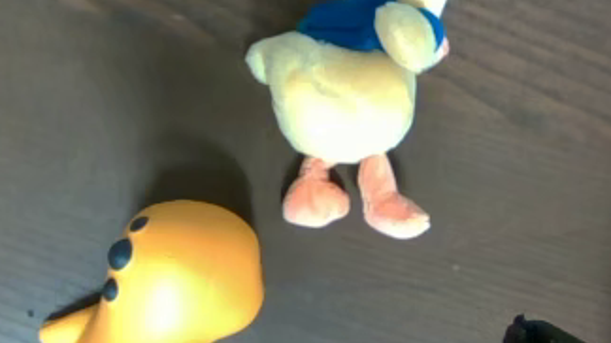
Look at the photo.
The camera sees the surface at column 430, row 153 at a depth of 33.8 centimeters.
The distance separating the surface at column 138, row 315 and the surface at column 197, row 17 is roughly 16.0 centimeters.
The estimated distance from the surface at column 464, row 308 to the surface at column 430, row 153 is 8.1 centimeters.
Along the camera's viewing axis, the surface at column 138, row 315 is 23.7 centimeters out.
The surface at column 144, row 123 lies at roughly 30.5 centimeters from the camera.
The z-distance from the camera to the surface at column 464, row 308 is 33.3 centimeters.
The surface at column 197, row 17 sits 31.7 centimeters from the camera.
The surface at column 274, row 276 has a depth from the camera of 31.3 centimeters.
